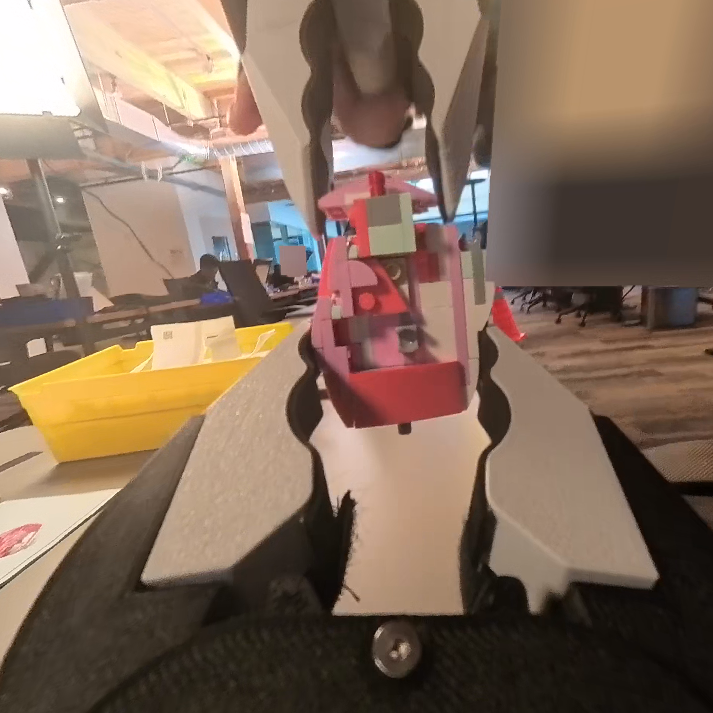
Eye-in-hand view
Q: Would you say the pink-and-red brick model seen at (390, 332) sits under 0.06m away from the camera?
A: No
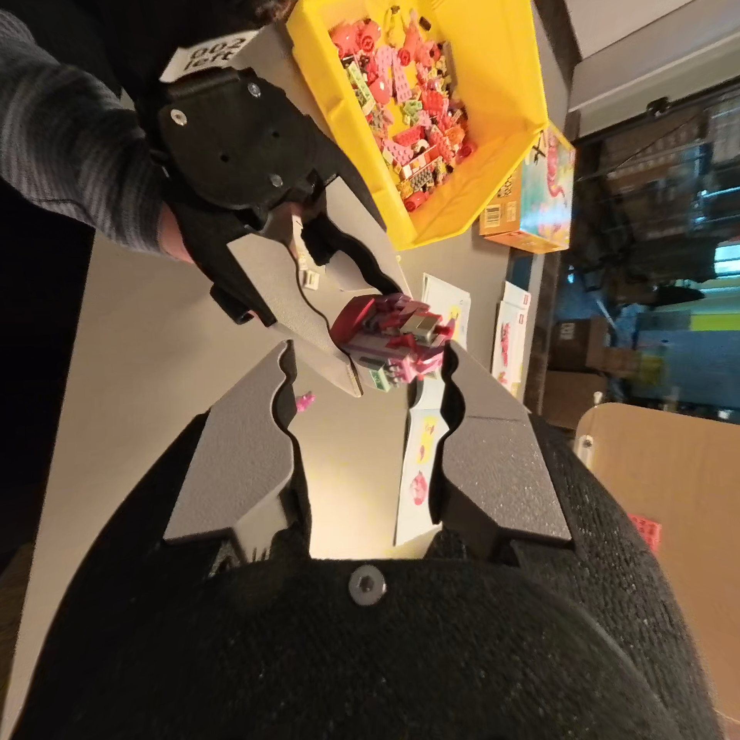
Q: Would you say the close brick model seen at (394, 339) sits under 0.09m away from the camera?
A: No
